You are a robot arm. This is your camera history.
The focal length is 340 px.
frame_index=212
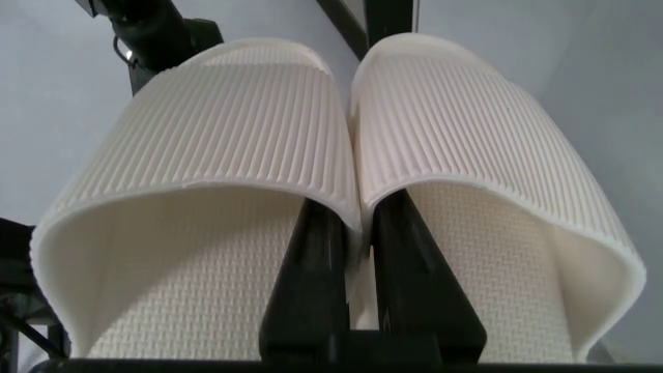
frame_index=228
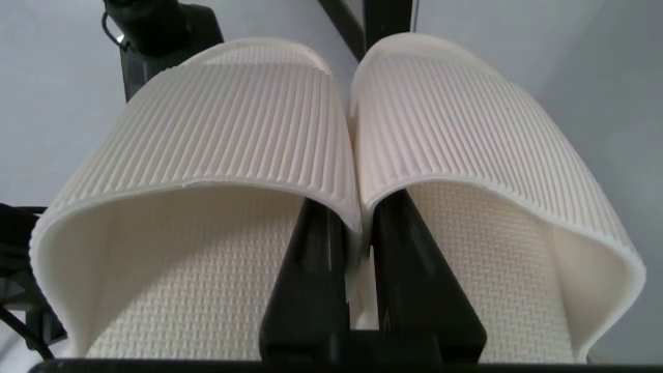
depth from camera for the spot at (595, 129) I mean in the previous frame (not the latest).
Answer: 0.38 meters
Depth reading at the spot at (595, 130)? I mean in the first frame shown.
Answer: 0.38 meters
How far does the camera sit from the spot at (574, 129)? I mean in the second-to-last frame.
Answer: 0.39 meters
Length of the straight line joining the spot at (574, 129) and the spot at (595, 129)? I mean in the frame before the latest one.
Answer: 0.02 meters
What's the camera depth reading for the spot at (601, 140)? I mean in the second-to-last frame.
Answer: 0.38 meters
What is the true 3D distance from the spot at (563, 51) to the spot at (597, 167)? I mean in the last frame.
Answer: 0.14 meters
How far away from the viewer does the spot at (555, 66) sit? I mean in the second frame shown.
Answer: 0.39 meters
